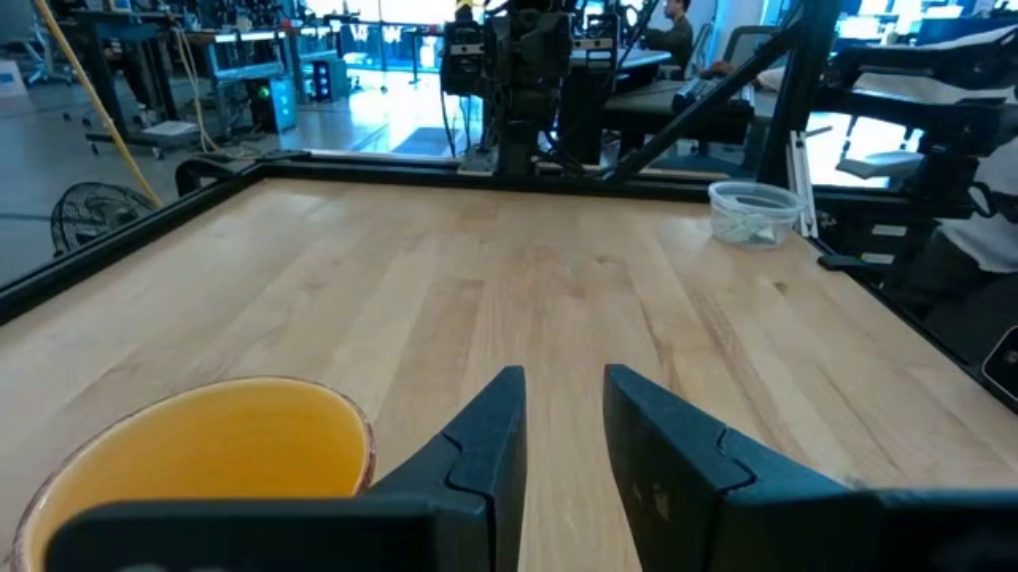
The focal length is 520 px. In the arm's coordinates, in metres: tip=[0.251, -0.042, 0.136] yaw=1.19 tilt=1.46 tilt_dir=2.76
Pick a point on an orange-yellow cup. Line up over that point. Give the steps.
Orange-yellow cup: pixel (260, 437)
Where the gripper would land: below the image
Gap right in the image ≈ -0.094 m
Gap up in the image ≈ 0.045 m
Image right, in the arm's axes = (cos(yaw), sin(yaw)) = (cos(1.19), sin(1.19)) = (0.372, 0.928)
Image up, in the arm's axes = (-sin(yaw), cos(yaw)) = (-0.928, 0.372)
Move = gap right × image right + gap up × image up = -0.094 × (0.372, 0.928) + 0.045 × (-0.928, 0.372) = (-0.077, -0.070) m
New position = tip + move = (0.251, -0.042) + (-0.077, -0.070) = (0.174, -0.112) m
Length of the move = √((-0.077)² + (-0.070)²) = 0.104 m
Lined up before the move (within 0.02 m)? 0.104 ≥ 0.02, so no
